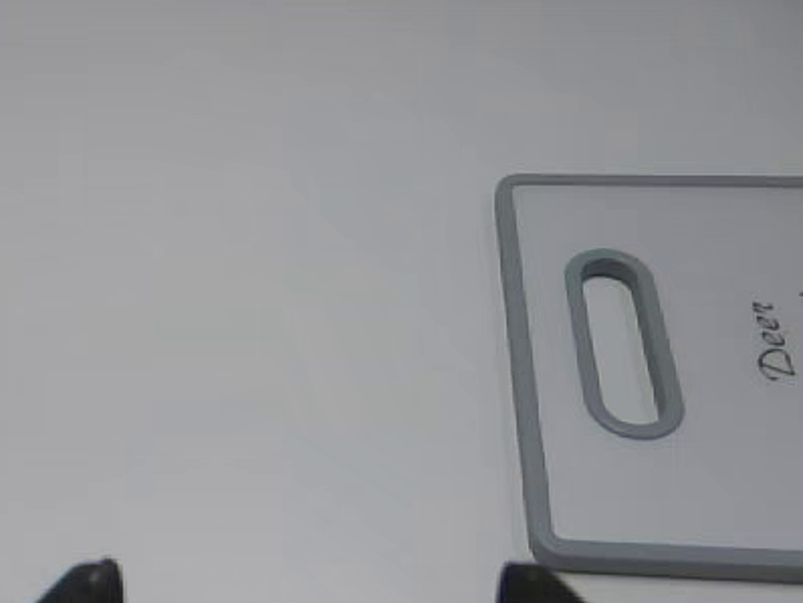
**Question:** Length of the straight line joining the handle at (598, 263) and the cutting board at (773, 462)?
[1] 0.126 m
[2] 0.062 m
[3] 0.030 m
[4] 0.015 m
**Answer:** 1

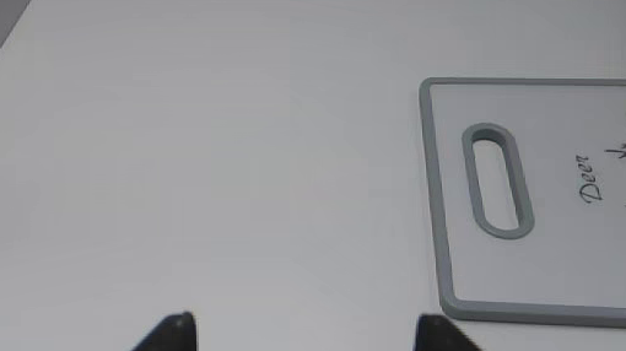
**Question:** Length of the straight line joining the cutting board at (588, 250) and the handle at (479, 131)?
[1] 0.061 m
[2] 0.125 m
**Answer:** 2

